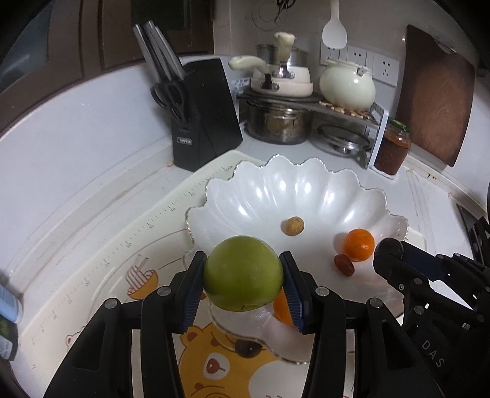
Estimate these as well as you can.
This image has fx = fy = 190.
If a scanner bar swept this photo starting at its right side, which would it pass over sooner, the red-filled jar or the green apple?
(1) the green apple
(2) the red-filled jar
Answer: (2) the red-filled jar
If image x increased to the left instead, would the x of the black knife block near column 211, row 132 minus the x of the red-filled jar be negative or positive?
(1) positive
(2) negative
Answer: (1) positive
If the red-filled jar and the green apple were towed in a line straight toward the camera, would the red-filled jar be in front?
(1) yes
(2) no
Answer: (2) no
